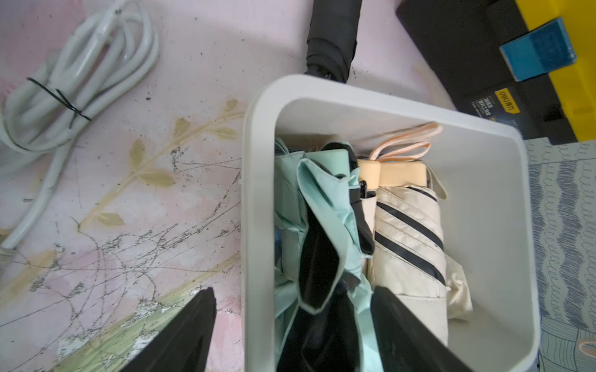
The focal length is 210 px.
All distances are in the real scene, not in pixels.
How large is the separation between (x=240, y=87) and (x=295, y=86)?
0.161 meters

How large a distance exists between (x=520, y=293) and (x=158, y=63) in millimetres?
423

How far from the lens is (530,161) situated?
22.51 inches

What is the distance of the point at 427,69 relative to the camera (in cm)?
39.8

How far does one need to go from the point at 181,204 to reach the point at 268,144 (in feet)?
0.510

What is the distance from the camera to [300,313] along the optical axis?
0.127 m

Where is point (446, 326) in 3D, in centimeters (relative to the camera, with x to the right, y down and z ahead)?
(12.5, 11.1, 18.3)

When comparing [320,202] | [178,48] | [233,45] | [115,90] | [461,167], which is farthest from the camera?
[461,167]

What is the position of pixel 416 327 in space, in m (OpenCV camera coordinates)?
(0.040, 0.044, 0.072)

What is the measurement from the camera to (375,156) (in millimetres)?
187

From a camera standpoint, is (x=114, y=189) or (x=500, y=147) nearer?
(x=114, y=189)

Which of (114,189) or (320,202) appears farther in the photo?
(114,189)

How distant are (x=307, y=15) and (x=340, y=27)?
64mm

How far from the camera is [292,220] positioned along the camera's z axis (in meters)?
0.138

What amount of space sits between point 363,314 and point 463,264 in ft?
0.652

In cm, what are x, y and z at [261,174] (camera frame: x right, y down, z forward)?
(-1.7, -0.5, 9.7)

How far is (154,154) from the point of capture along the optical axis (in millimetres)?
201

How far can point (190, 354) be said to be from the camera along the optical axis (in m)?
0.078

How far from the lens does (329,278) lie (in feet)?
0.332

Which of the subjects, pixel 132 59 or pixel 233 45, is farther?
pixel 233 45

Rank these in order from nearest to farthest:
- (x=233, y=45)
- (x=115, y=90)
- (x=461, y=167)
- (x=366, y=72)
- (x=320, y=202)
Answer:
(x=320, y=202) < (x=115, y=90) < (x=233, y=45) < (x=461, y=167) < (x=366, y=72)

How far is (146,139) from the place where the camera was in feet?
0.651

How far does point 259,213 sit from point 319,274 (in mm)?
41
